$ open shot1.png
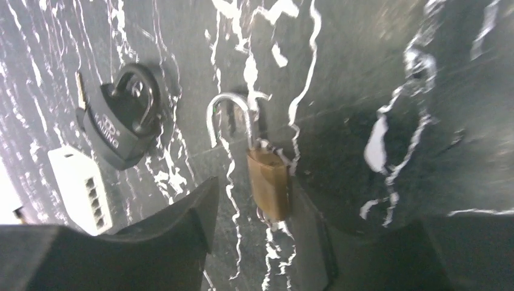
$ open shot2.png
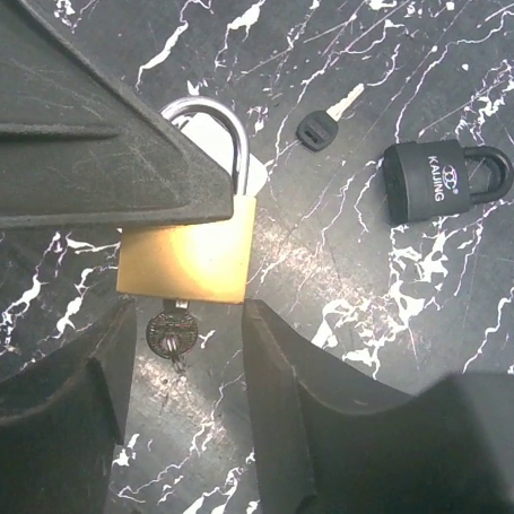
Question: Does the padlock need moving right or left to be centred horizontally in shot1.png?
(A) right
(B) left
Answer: (A) right

